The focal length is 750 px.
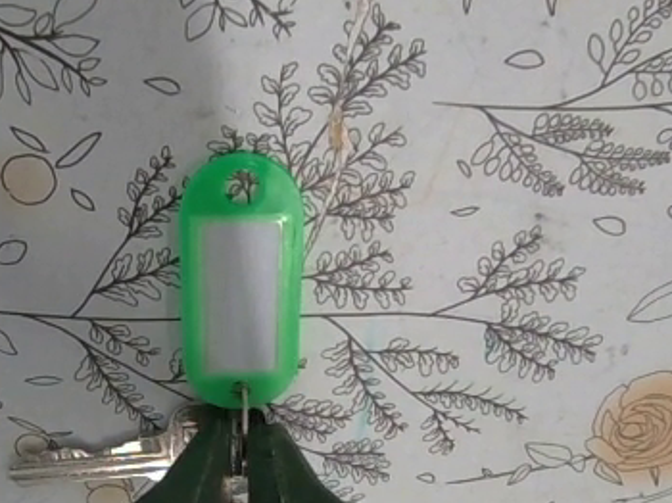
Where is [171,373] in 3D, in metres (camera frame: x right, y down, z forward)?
(-0.032, 0.024, 0.141)

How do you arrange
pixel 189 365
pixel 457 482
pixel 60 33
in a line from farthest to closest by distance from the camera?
pixel 457 482, pixel 189 365, pixel 60 33

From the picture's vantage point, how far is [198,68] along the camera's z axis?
0.407 feet

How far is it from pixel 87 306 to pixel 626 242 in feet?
0.34

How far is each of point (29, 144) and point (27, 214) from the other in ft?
0.04

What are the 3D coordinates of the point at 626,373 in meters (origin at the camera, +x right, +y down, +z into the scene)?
(0.061, 0.026, 0.162)

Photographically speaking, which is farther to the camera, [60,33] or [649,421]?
[649,421]

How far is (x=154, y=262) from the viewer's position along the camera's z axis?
133 millimetres

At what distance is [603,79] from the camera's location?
0.14 metres

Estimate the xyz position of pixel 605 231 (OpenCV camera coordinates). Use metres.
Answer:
(0.051, -0.003, 0.149)

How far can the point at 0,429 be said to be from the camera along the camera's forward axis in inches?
5.43

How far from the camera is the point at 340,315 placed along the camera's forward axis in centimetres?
14.4

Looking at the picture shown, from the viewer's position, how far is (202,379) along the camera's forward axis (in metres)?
0.14

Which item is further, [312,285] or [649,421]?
[649,421]

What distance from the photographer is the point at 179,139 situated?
127 mm

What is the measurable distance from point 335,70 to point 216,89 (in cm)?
2.0

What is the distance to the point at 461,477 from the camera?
16.4cm

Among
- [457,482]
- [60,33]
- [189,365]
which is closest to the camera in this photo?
[60,33]

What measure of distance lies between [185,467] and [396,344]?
55mm

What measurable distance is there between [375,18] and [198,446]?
0.07 meters

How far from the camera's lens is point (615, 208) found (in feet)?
0.49

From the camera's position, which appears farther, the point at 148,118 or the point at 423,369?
the point at 423,369

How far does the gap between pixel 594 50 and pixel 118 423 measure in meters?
0.11
